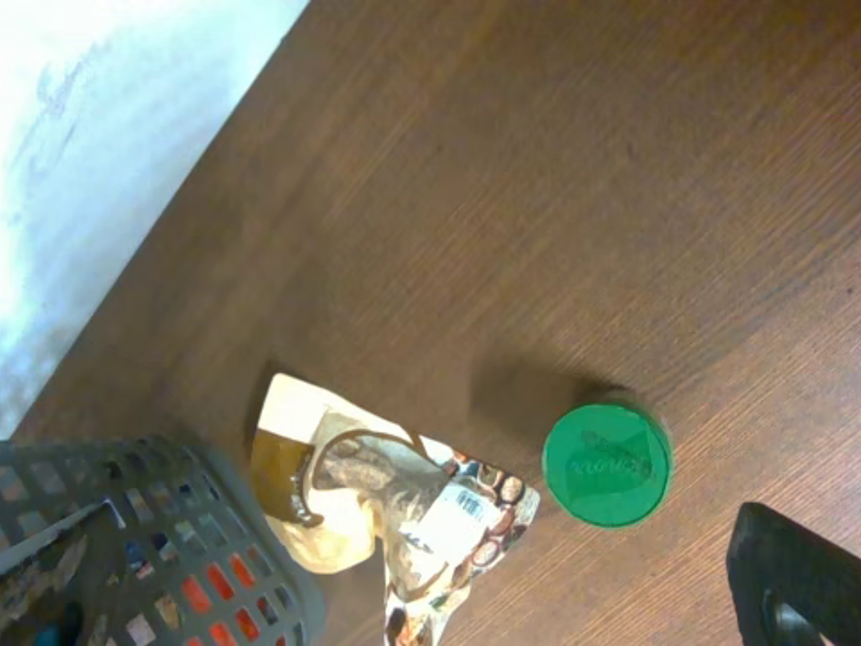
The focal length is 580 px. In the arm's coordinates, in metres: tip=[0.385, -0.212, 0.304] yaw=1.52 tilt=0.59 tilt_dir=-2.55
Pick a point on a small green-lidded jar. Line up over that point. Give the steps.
Small green-lidded jar: at (603, 465)
Going straight down, the gripper lands at: (595, 401)
Offset right in the image ≈ 0.004 m
Offset up in the image ≈ -0.033 m
Image right, in the arm's axes = (cos(yaw), sin(yaw)) = (cos(1.52), sin(1.52)) = (0.051, 0.999)
Image up, in the arm's axes = (-sin(yaw), cos(yaw)) = (-0.999, 0.051)
Move = offset right * image right + offset up * image up = 0.004 * (0.051, 0.999) + (-0.033) * (-0.999, 0.051) = (0.033, 0.002) m
Target = tip + move = (0.385, -0.212) + (0.033, 0.002) = (0.418, -0.210) m
Length of the move = sqrt(0.033^2 + 0.002^2) = 0.033 m
Lined up to begin with (within 0.02 m)? 0.033 >= 0.02, so no
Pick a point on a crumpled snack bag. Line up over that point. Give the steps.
Crumpled snack bag: at (404, 512)
Going straight down, the gripper lands at: (595, 401)
Offset right in the image ≈ -0.130 m
Offset up in the image ≈ -0.084 m
Image right, in the arm's axes = (cos(yaw), sin(yaw)) = (cos(1.52), sin(1.52)) = (0.051, 0.999)
Image up, in the arm's axes = (-sin(yaw), cos(yaw)) = (-0.999, 0.051)
Move = offset right * image right + offset up * image up = -0.130 * (0.051, 0.999) + (-0.084) * (-0.999, 0.051) = (0.077, -0.134) m
Target = tip + move = (0.385, -0.212) + (0.077, -0.134) = (0.462, -0.346) m
Length of the move = sqrt(0.077^2 + (-0.134)^2) = 0.155 m
Lined up to begin with (within 0.02 m)? 0.155 >= 0.02, so no
